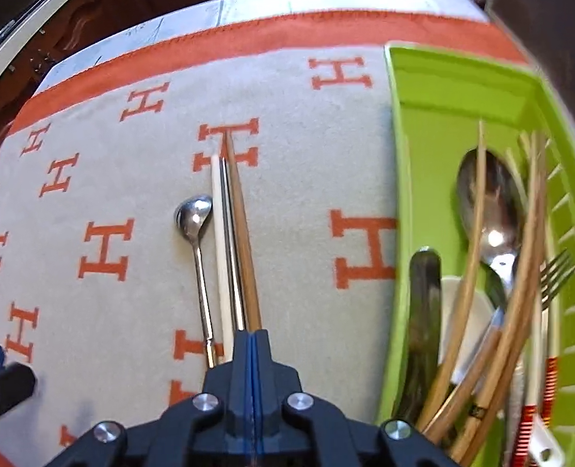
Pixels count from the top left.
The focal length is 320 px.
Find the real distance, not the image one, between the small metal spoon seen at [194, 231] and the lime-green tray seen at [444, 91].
19.1 centimeters
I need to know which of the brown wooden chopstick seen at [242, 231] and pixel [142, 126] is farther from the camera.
pixel [142, 126]
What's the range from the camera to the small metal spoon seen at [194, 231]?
18.3 centimeters
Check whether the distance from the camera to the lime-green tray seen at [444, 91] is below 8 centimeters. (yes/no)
no
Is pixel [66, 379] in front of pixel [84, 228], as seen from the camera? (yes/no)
yes
